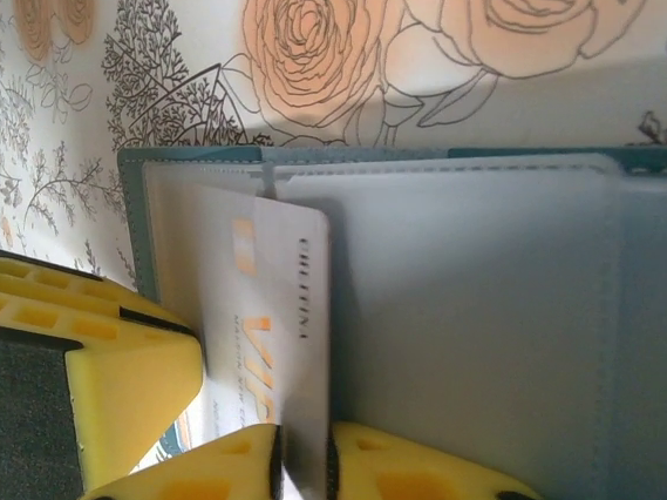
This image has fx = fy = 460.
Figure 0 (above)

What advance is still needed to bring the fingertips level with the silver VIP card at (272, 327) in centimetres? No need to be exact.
The silver VIP card at (272, 327) is 1 centimetre ahead.
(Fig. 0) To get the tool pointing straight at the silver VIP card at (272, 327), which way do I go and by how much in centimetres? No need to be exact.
Shift it 1 centimetre to the left and 2 centimetres up.
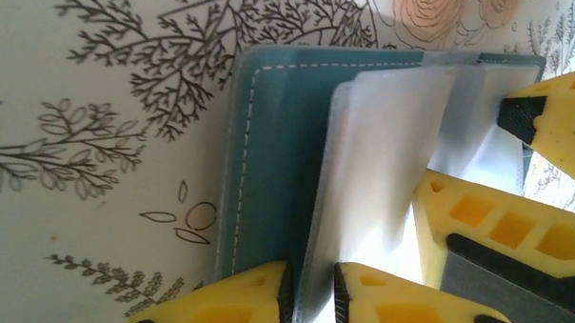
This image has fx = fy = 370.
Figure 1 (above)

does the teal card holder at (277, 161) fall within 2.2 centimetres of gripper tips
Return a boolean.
false
